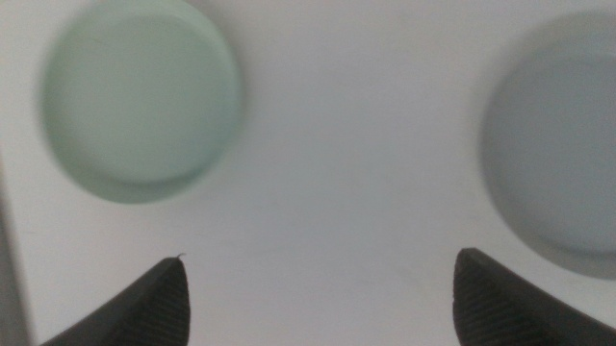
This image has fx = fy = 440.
**Guess how far the grey bowl at pixel 557,144 is from the lens.
a: 124.1 centimeters b: 35.0 centimeters c: 65.9 centimeters**
b

**Depth reading at the green bowl at pixel 142,101?
a: 39.6 centimeters b: 27.7 centimeters**
a

**What's the distance to the surface at 587,36 from the camera position?
a: 35.8 centimeters b: 54.1 centimeters c: 23.7 centimeters**
a

**How much distance separates the camera from the surface at 505,254?
a: 53.6 centimeters b: 22.0 centimeters c: 34.4 centimeters**
c

